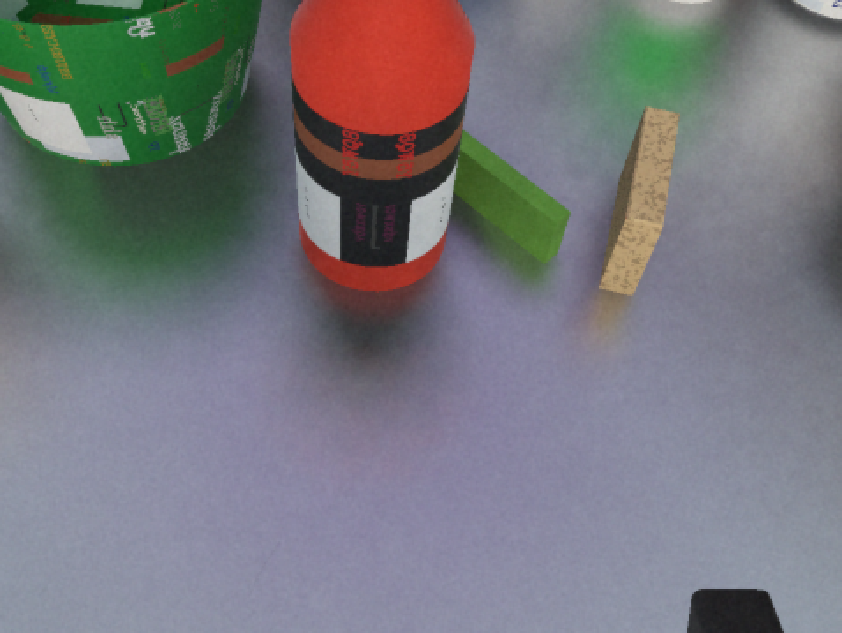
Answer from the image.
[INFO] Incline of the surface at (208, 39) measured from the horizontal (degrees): 80
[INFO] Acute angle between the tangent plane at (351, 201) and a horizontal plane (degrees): 90
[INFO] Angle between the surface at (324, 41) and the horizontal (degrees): 61
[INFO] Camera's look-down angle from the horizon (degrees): 56
